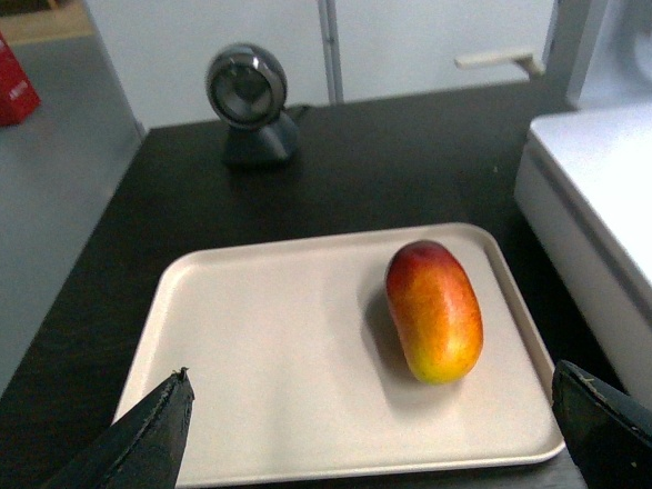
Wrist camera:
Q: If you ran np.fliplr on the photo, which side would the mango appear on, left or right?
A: left
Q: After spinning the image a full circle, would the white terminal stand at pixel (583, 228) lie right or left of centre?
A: right
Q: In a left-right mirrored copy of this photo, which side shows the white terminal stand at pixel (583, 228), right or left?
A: left
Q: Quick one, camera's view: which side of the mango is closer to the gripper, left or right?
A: left
